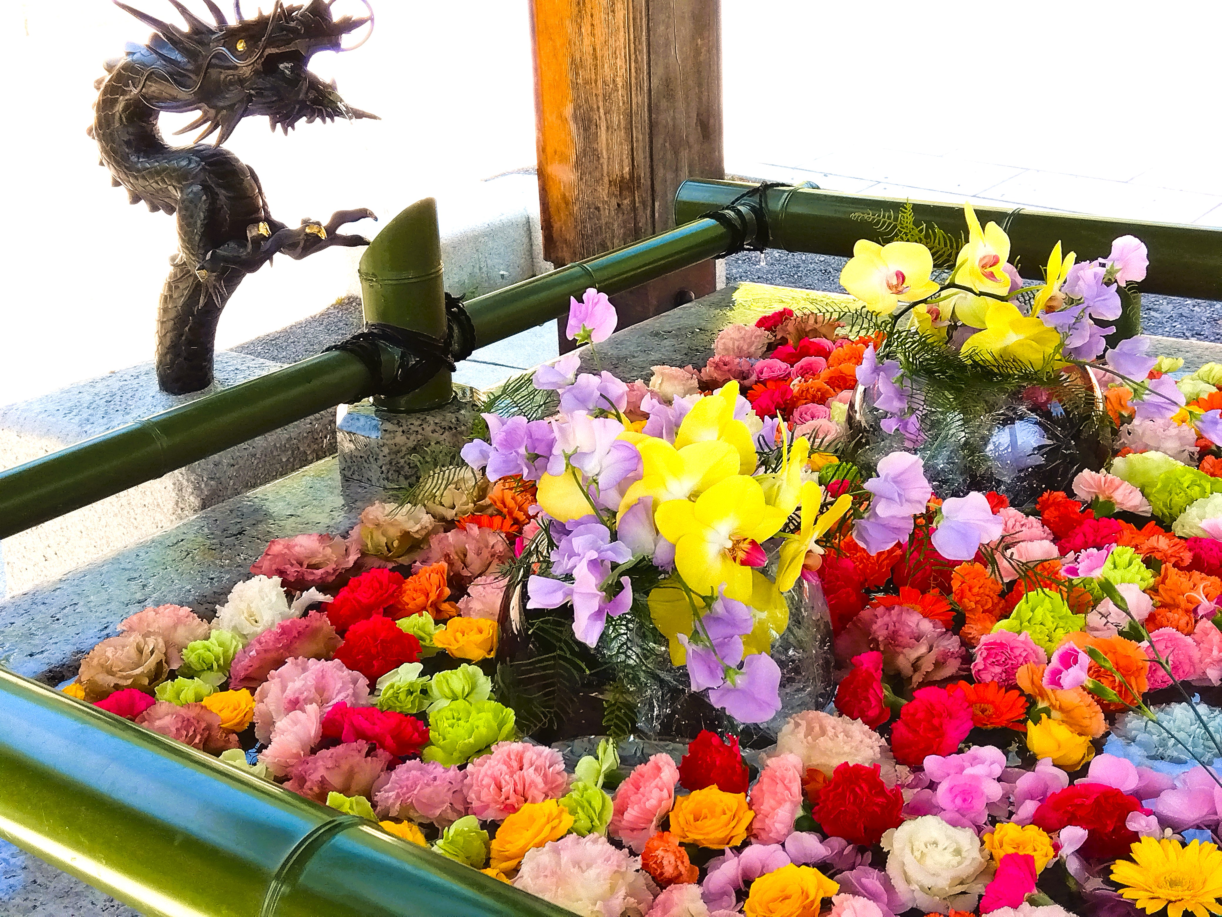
Q: Estimate the green bamboo pipe at column 408, row 292's real width, not how big it looks in the image. Give it in meters.
A: 0.07 meters
Q: From end to end, how long is the green carnation at column 1042, row 619? Give it in meters.
A: 0.06 meters
Q: For my lab report, what is the width of the red carnation at column 1093, row 818? Give it in meters.
A: 0.06 meters
Q: Is the green bamboo pipe at column 408, row 292 or is the green carnation at column 1042, row 619 the farther one from the camera?
A: The green bamboo pipe
Q: How far back from the lens is the speckled stone block at column 397, row 439? Give it in meters.
A: 1.65 meters
Q: Compare the depth of the red carnation at column 1093, row 818 and the pink carnation at column 903, row 643; which is closer to the camera?
A: The red carnation
Q: How much does the pink carnation at column 903, row 643 measure along its longest side? Give it in meters.
A: 0.08 meters
